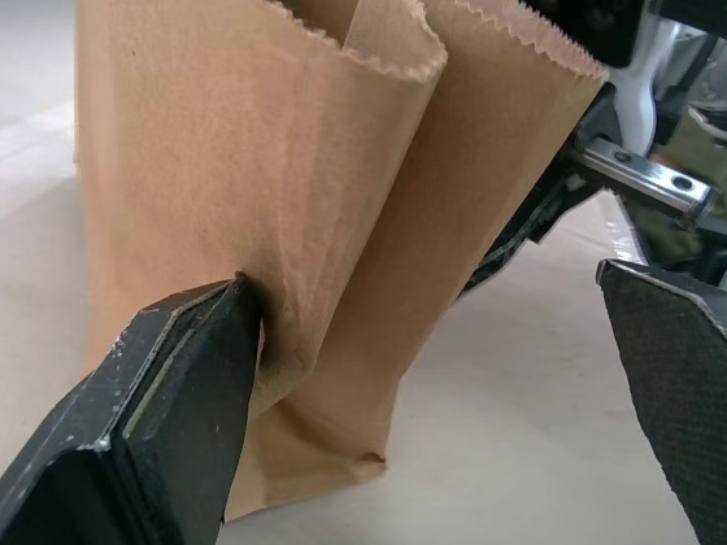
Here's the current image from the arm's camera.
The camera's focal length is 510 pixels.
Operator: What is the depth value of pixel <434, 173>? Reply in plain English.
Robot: From the lens, pixel <434, 173> is about 0.08 m away.
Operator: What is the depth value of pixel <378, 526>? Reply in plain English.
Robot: From the lens, pixel <378, 526> is about 0.16 m away.
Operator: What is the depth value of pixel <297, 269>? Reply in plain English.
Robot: From the lens, pixel <297, 269> is about 0.08 m away.
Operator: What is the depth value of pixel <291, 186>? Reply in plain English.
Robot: From the lens, pixel <291, 186> is about 0.07 m away.
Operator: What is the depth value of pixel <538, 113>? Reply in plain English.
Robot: From the lens, pixel <538, 113> is about 0.07 m away.
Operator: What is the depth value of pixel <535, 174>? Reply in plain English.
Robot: From the lens, pixel <535, 174> is about 0.08 m away.
